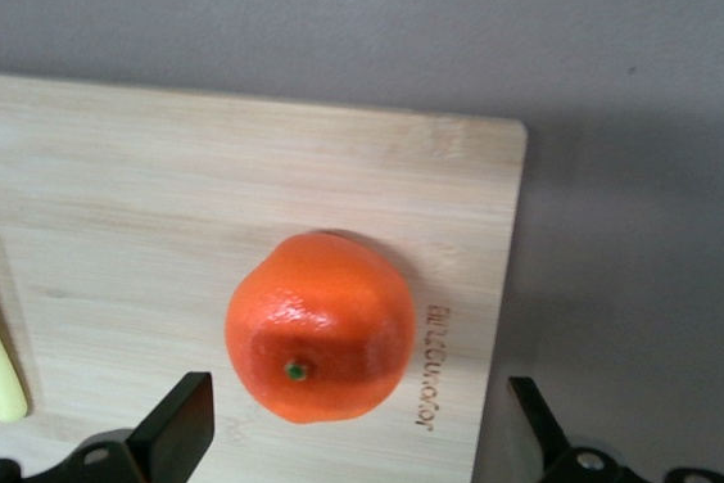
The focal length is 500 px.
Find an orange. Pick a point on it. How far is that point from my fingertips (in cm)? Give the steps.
Where the fingertips would meet: pixel (360, 404), depth ≈ 16.4 cm
Orange: pixel (320, 323), depth ≈ 17.7 cm
Ahead = object depth − fingertip depth = 17.7 − 16.4 = 1.3 cm
Right of the fingertips ≈ -1.5 cm
Down from the fingertips ≈ -2.4 cm
Distance = √(ahead² + right² + down²) = √(1.3² + (-1.5)² + (-2.4)²) = 3.1 cm
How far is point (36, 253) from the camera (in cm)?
25.0
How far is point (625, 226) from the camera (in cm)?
21.8
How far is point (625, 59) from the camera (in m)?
0.199
